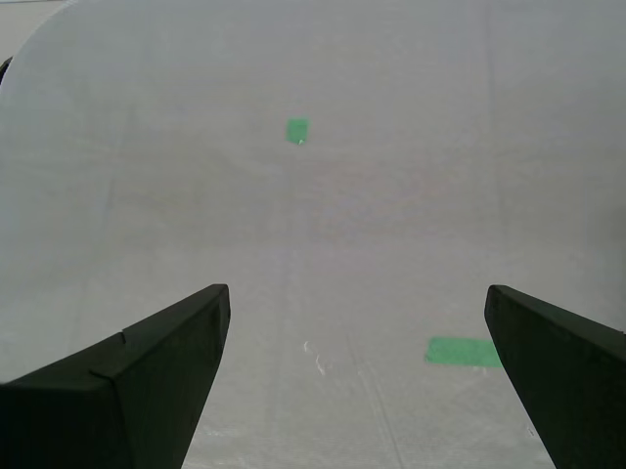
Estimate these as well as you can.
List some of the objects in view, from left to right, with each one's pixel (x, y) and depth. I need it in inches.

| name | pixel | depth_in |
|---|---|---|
| green tape piece | [296, 128] | 13.7 |
| green tape piece | [468, 352] | 10.8 |

